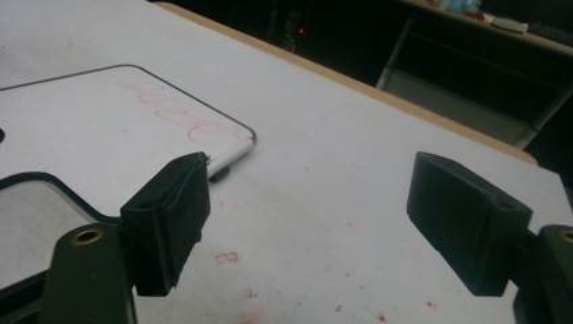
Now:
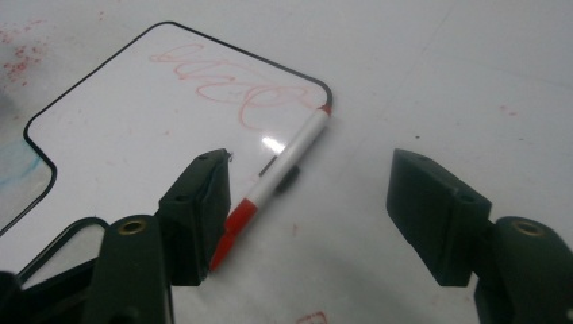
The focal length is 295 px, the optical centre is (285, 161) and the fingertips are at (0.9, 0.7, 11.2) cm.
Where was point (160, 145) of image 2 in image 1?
[118, 138]
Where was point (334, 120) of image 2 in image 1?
[255, 150]
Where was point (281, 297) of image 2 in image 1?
[206, 242]
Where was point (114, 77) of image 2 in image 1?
[78, 86]
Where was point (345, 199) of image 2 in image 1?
[258, 192]
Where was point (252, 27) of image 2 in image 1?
[204, 88]
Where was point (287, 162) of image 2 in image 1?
[221, 163]
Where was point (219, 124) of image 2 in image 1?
[171, 135]
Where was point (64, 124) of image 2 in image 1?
[19, 105]
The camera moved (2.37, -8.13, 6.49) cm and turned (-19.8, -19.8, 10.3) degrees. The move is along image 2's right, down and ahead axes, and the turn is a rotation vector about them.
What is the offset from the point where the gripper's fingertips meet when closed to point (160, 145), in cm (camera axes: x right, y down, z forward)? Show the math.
Match in image 1: (118, 138)
Lens distortion: small
With the camera's turn undone = (118, 138) rotated by (19.8, 19.8, -10.3) degrees = (218, 59)
Shift in y = 59 − 145 = -86 px
Pixels from centre = 59 − 161 = -102 px
Depth = (focal length × move down − pixels from centre × move ahead) / shift = (295 × (-8.13) − (-102) × 6.49) / (-86) = (-2398.35 − (-661.98)) / (-86) = -1736.37 / (-86) = 20.2 cm
Right of the camera = (x − centre x) × depth / focal length = (160 − 285) × 20.2 / 295 = -8.6 cm
Down from the camera = (y − centre y) × depth / focal length = (145 − 161) × 20.2 / 295 = -1.1 cm
Offset = (right, down, depth) − fingertips = (-8.6, -1.1, 20.2) − (0.9, 0.7, 11.2) = (-9.5, -1.8, 9.0) cm
Is that point where the fingertips would close? no
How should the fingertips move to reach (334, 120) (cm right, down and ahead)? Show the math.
Match in image 1: (255, 150)
Lens distortion: small
With the camera's turn undone = (255, 150) rotated by (19.8, 19.8, -10.3) degrees = (349, 36)
Shift in y = 36 − 120 = -84 px
Pixels from centre = 36 − 161 = -125 px
Depth = (focal length × move down − pixels from centre × move ahead) / shift = (295 × (-8.13) − (-125) × 6.49) / (-84) = (-2398.35 − (-811.25)) / (-84) = -1587.1 / (-84) = 18.9 cm
Right of the camera = (x − centre x) × depth / focal length = (334 − 285) × 18.9 / 295 = 3.1 cm
Down from the camera = (y − centre y) × depth / focal length = (120 − 161) × 18.9 / 295 = -2.6 cm
Offset = (right, down, depth) − fingertips = (3.1, -2.6, 18.9) − (0.9, 0.7, 11.2) = (2.2, -3.3, 7.7) cm
Is that point where the fingertips would close? no
